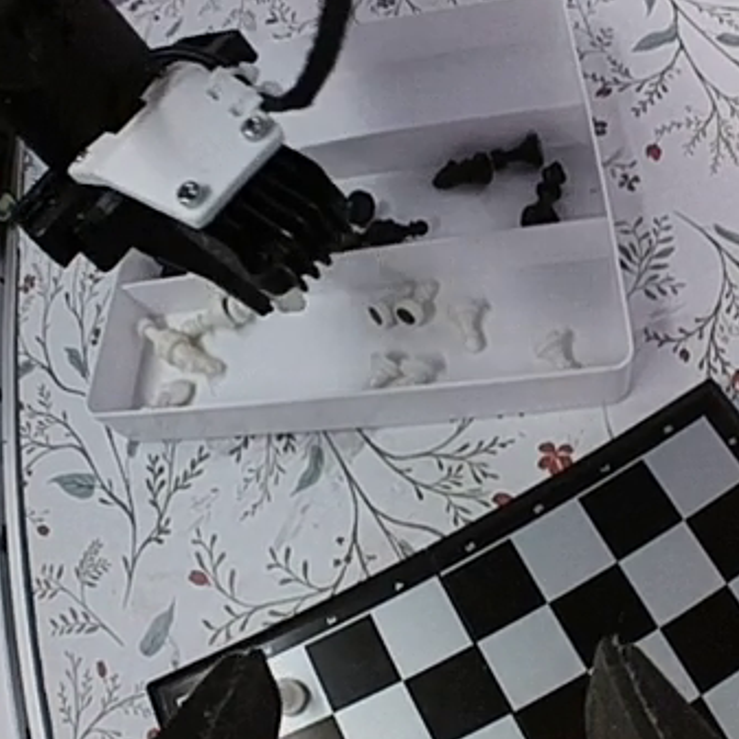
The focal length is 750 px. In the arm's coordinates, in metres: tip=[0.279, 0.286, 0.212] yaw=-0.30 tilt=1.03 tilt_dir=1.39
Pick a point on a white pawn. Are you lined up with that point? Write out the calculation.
White pawn: pixel (558, 345)
Spot straight below the gripper: (534, 713)
Gap right in the image ≈ 0.022 m
Gap up in the image ≈ 0.161 m
Image right, in the arm's axes = (cos(yaw), sin(yaw)) = (cos(-0.30), sin(-0.30)) = (0.955, -0.296)
Image up, in the arm's axes = (-sin(yaw), cos(yaw)) = (0.296, 0.955)
Move = gap right × image right + gap up × image up = 0.022 × (0.955, -0.296) + 0.161 × (0.296, 0.955) = (0.069, 0.147) m
New position = tip + move = (0.279, 0.286) + (0.069, 0.147) = (0.348, 0.433) m
Length of the move = √(0.069² + 0.147²) = 0.162 m
Lined up (within 0.02 m)? 0.162 ≥ 0.02, so no
